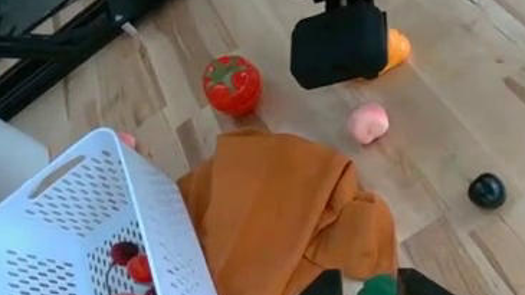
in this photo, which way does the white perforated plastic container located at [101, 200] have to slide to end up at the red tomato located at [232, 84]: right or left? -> right
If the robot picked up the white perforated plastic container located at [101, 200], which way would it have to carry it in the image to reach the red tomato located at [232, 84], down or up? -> up
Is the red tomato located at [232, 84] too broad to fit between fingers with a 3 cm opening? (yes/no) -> yes
